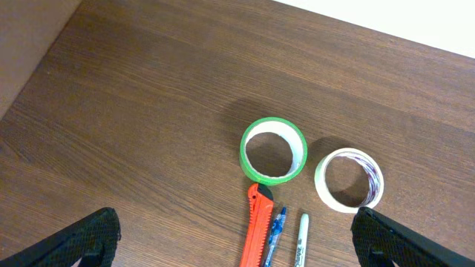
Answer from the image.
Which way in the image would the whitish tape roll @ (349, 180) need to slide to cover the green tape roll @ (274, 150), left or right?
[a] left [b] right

[a] left

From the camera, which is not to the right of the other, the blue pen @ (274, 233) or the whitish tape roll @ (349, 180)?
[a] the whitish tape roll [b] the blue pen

[b] the blue pen

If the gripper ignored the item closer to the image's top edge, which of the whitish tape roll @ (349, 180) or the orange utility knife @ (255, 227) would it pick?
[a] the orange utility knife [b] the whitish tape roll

[a] the orange utility knife

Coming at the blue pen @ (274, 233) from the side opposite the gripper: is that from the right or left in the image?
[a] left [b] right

[b] right

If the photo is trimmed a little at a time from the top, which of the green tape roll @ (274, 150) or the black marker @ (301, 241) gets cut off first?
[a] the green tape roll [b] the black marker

[a] the green tape roll

